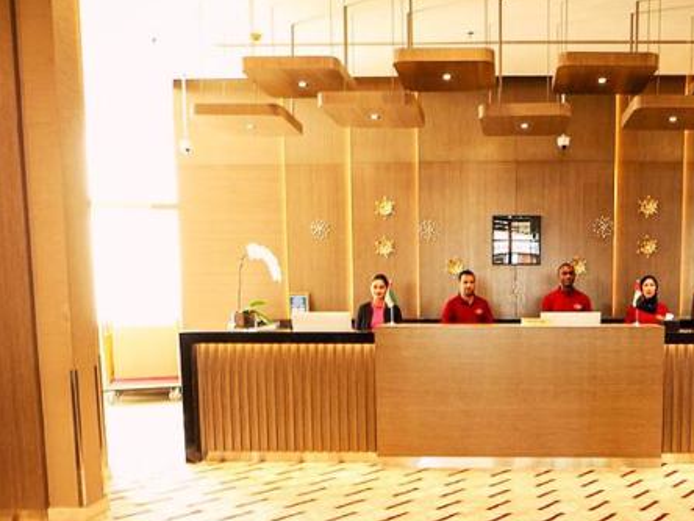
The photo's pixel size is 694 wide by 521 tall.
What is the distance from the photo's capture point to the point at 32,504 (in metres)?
4.62

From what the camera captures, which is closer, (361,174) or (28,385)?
(28,385)

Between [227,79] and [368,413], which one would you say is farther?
[227,79]

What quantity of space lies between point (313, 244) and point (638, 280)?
4.46 meters

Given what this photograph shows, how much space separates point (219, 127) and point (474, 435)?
185 inches

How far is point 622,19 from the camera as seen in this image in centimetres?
590

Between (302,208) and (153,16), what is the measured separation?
2.64 meters

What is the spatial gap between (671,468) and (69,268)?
4.77 metres

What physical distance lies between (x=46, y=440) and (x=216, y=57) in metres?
5.32

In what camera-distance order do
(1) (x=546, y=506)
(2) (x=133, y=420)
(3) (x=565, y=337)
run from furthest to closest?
(2) (x=133, y=420) → (3) (x=565, y=337) → (1) (x=546, y=506)

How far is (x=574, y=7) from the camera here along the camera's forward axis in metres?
5.77

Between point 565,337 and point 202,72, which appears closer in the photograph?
point 565,337

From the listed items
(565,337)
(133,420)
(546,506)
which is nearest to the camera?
(546,506)

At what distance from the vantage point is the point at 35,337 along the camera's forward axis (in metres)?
4.63

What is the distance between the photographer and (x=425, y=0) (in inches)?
239

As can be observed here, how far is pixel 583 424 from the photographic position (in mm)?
4535

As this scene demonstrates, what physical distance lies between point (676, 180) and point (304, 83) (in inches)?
191

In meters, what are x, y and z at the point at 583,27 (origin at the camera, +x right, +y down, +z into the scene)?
(2.60, -2.57, 6.23)

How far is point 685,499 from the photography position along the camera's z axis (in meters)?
3.69

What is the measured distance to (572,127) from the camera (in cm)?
752

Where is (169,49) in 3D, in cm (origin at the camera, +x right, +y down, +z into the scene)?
(-189, -245, 821)

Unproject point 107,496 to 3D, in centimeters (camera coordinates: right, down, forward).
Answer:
(-163, 173, 479)

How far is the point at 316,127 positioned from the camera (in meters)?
8.62
